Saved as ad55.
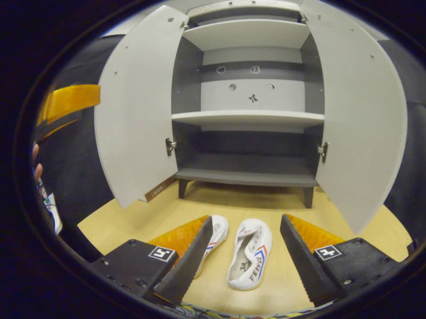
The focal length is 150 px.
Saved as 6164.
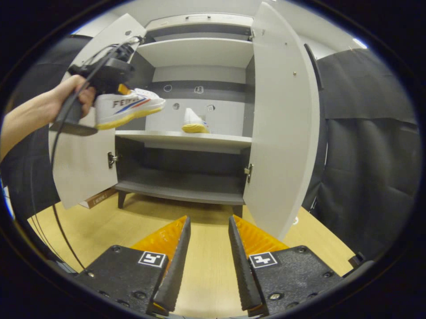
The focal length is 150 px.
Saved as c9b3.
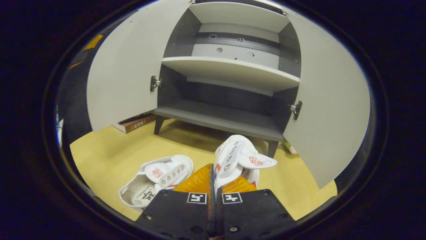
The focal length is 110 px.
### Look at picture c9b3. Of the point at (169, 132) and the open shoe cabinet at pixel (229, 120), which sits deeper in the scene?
the point at (169, 132)

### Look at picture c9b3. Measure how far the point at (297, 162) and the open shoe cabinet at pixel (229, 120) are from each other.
0.339 m

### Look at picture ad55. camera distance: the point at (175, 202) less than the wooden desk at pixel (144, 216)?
no

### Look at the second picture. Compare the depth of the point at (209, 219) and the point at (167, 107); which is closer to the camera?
the point at (209, 219)

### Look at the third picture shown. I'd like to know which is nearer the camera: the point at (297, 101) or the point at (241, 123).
the point at (297, 101)

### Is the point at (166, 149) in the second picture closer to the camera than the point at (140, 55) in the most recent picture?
no

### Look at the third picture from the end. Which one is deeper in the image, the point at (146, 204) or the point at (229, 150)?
the point at (229, 150)

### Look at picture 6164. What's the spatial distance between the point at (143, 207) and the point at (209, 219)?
0.246 m

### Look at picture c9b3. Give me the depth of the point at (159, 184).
0.126 m

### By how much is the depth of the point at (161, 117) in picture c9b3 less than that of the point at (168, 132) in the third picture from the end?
0.057 m

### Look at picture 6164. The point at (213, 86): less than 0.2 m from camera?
no

